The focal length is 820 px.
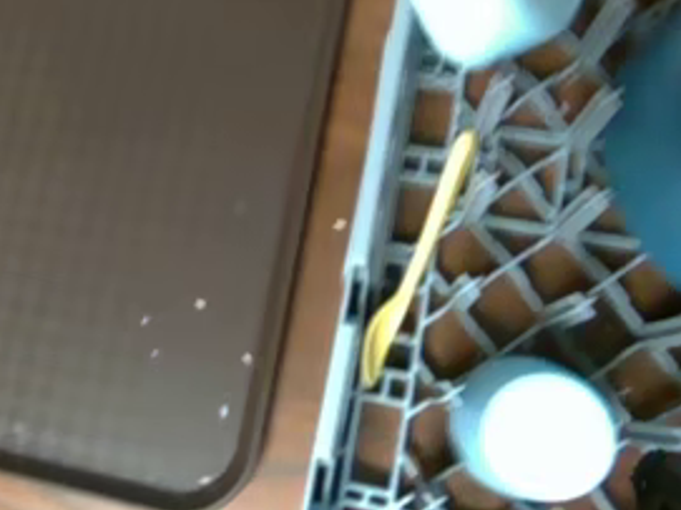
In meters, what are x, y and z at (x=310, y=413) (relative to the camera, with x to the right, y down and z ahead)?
(-0.019, 0.095, 0.494)

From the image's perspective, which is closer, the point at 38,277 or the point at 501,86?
the point at 501,86

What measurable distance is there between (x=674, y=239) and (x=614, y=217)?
74mm

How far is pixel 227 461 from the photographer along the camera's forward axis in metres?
0.489

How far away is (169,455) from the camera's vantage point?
49.1 centimetres

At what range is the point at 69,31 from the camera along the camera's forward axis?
1.783ft

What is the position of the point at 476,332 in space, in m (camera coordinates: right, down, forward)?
(0.076, 0.045, 0.489)

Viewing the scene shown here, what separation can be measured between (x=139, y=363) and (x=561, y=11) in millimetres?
316

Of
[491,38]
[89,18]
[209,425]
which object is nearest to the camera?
[491,38]

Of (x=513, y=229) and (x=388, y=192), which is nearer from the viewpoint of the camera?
(x=388, y=192)

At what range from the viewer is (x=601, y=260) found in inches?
19.68

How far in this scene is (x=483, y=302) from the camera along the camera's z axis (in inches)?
19.68

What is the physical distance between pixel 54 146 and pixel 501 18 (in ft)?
0.966

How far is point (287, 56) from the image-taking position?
0.533 m

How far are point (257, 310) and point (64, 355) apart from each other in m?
0.128

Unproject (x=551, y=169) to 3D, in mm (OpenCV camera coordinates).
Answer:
(122, -51, 504)

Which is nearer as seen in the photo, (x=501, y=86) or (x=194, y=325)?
(x=501, y=86)

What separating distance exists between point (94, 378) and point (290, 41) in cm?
25.2

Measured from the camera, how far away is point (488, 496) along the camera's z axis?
474mm

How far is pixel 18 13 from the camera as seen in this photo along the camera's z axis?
547 mm

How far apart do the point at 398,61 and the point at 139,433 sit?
0.880ft

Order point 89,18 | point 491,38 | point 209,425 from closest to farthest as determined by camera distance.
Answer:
1. point 491,38
2. point 209,425
3. point 89,18

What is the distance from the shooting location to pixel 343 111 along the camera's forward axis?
1.723ft
